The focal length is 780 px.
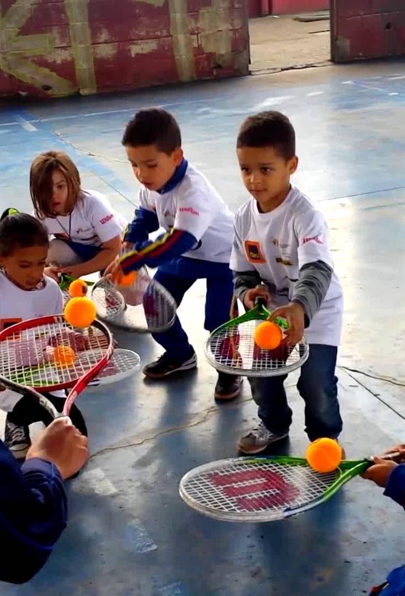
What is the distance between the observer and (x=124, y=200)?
621 centimetres

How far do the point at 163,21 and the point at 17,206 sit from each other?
20.9 feet

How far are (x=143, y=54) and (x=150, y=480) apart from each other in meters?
9.76

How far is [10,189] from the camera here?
667 cm

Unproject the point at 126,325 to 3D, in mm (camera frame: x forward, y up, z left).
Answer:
(3346, -118, 329)

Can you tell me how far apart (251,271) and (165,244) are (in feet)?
1.58

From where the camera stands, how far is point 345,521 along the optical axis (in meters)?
2.53

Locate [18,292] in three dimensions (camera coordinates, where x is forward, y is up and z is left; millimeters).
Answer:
(3023, 20, 716)

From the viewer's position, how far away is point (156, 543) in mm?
2492

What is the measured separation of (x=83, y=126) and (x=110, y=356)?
7.20 metres

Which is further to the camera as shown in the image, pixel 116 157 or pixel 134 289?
pixel 116 157

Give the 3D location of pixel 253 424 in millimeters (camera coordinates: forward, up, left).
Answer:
(3156, -512, -207)

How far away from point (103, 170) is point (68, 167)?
132 inches

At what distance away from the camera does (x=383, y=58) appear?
1245cm

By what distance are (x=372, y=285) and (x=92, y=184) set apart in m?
3.23

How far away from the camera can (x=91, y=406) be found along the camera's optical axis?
133 inches

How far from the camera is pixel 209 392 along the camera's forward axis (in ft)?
11.3

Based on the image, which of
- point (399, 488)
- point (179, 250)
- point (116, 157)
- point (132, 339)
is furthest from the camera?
point (116, 157)

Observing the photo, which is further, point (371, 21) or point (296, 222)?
point (371, 21)

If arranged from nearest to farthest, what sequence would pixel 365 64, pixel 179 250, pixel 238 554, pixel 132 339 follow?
pixel 238 554
pixel 179 250
pixel 132 339
pixel 365 64

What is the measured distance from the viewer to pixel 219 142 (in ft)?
26.0

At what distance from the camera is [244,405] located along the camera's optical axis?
3307 mm
